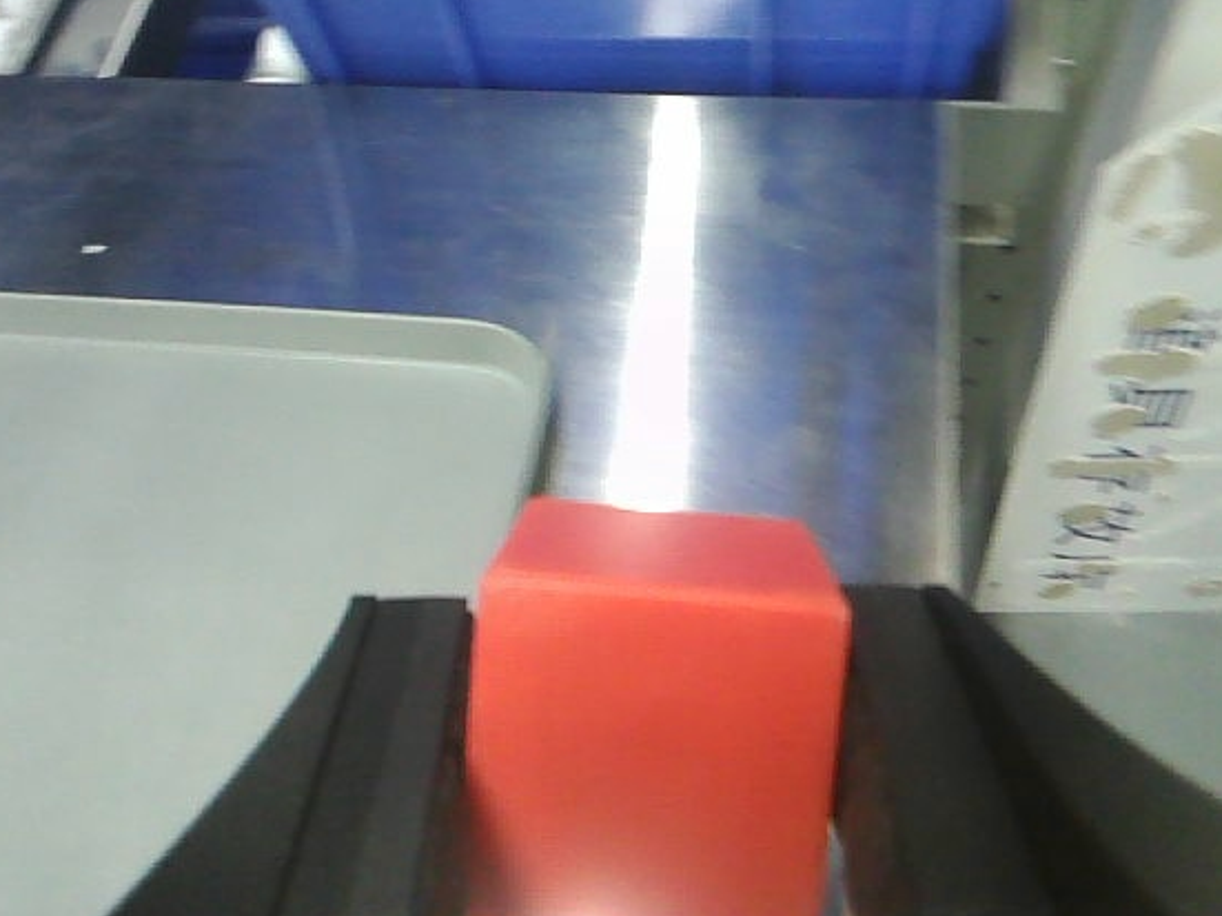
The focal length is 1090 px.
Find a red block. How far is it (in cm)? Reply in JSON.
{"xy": [659, 666], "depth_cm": 9.4}
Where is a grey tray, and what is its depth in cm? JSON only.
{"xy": [176, 482], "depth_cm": 37.7}
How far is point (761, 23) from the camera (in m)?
0.446
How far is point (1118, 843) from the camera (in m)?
0.071
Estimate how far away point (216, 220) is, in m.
0.455
